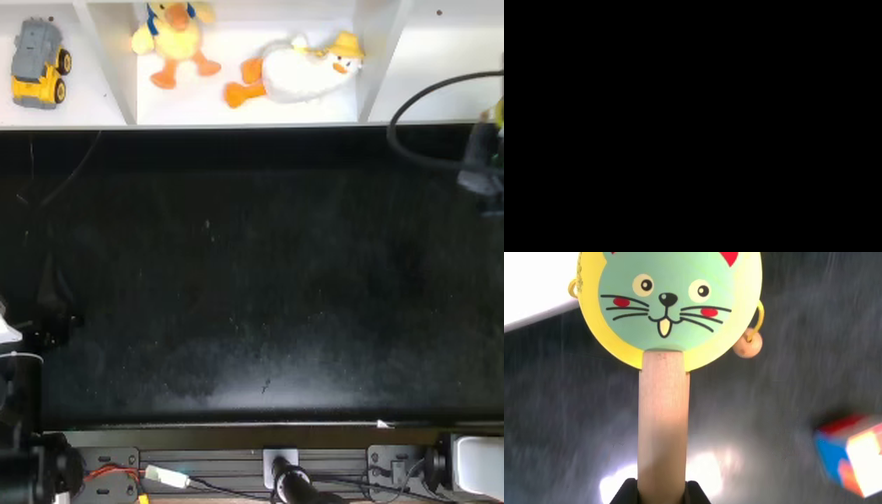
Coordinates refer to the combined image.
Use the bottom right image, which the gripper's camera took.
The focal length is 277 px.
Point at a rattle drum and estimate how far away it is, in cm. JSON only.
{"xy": [672, 296], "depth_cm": 7.4}
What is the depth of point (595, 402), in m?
0.28
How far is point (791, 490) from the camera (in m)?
0.29
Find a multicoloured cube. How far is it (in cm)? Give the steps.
Pixel: (866, 456)
Edges: (851, 416), (879, 492)
Size in pixels = √((879 − 851)² + (492 − 416)²) = 81 px
Real size ≈ 7.5 cm
Depth = focal length × real size / size in pixels = 277 × 7.5 / 81 = 25.6 cm
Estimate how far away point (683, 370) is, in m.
0.08
